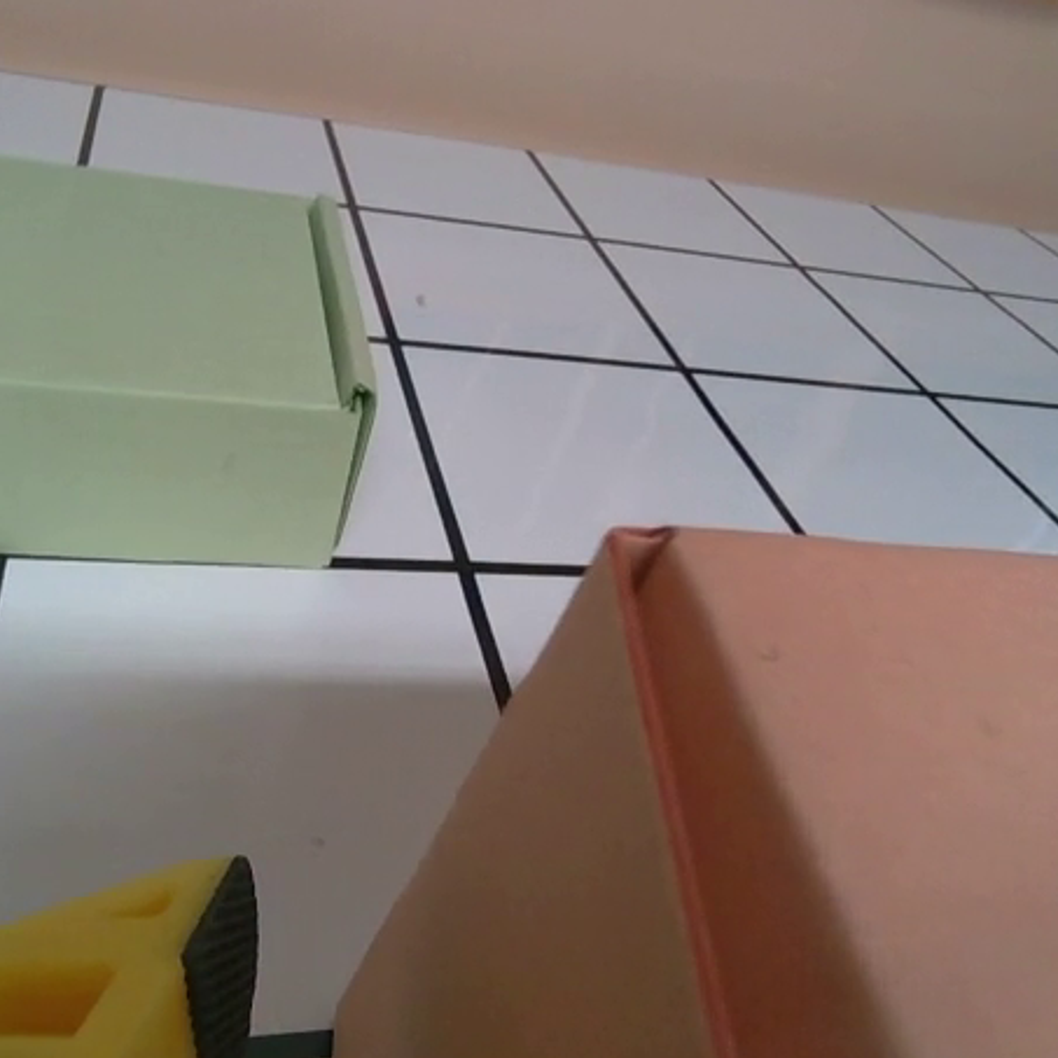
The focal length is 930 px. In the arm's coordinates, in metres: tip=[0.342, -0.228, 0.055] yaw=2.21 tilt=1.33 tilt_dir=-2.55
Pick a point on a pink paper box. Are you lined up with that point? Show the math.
Pink paper box: at (865, 818)
Spot straight below the gripper: (364, 1001)
Gap right in the picture: about 0.017 m
Gap up in the picture: about -0.018 m, after correcting for the viewing angle (in raw pixels, the point is above the landing spot)
Picture right, in the arm's axes = (cos(yaw), sin(yaw)) = (cos(2.21), sin(2.21)) = (-0.597, 0.803)
Picture up, in the arm's axes = (-sin(yaw), cos(yaw)) = (-0.803, -0.597)
Move = gap right * picture right + gap up * picture up = 0.017 * (-0.597, 0.803) + (-0.018) * (-0.803, -0.597) = (0.004, 0.024) m
Target = tip + move = (0.342, -0.228) + (0.004, 0.024) = (0.346, -0.204) m
Length of the move = sqrt(0.004^2 + 0.024^2) = 0.024 m
Lined up (within 0.02 m)? 0.024 >= 0.02, so no
